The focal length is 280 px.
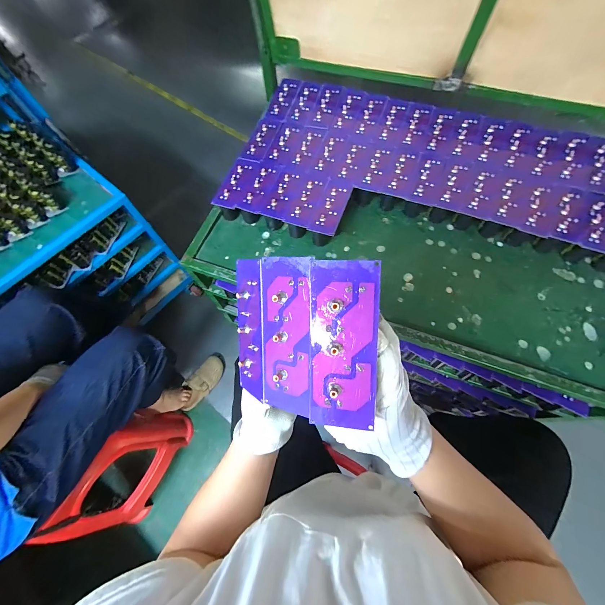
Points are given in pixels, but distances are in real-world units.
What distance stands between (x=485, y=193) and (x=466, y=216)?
0.052 metres

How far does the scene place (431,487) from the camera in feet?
1.025

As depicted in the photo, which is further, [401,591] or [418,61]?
[418,61]

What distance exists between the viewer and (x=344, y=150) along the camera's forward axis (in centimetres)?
62.6

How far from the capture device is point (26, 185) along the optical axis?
2.684 feet

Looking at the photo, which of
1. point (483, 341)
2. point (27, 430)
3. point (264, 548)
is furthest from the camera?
point (27, 430)

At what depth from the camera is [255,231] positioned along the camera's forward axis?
616 millimetres

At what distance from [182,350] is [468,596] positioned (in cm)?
126.7

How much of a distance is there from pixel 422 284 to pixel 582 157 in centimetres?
44.4

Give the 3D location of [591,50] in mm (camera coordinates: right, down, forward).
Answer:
(487, -424, 469)

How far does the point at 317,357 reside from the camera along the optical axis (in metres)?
0.230

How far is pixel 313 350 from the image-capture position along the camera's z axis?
0.230 meters

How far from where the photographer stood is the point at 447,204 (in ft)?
1.842

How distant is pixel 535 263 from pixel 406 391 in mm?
512

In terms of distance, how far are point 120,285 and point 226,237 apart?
635mm

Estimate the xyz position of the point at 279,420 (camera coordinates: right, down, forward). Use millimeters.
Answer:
(-26, 131, 309)

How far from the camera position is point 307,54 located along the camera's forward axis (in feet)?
2.037

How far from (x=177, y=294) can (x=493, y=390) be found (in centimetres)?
117.8

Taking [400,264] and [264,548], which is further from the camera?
[400,264]

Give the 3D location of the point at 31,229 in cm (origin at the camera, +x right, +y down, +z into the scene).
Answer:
(-77.0, -20.7, 79.0)

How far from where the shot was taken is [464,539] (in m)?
0.289

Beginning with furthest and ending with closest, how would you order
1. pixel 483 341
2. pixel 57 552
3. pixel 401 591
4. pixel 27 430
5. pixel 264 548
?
pixel 57 552 > pixel 27 430 > pixel 483 341 > pixel 264 548 > pixel 401 591

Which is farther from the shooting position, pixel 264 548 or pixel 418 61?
pixel 418 61
